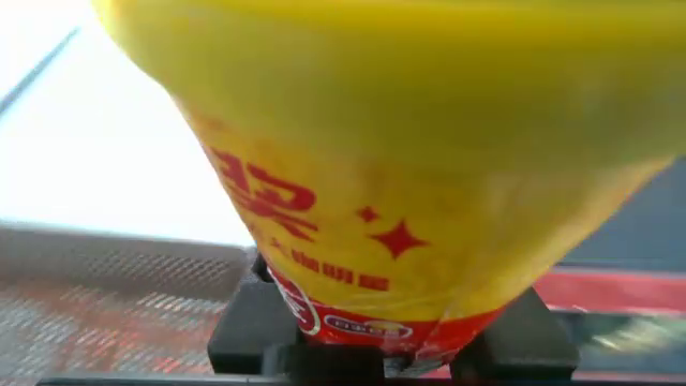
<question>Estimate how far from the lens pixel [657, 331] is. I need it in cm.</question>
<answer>31.9 cm</answer>
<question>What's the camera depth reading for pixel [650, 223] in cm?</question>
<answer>34.3 cm</answer>
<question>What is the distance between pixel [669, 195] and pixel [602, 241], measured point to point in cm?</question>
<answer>12.8 cm</answer>
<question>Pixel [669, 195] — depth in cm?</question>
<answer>37.3 cm</answer>
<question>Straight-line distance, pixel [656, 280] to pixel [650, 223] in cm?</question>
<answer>7.1 cm</answer>
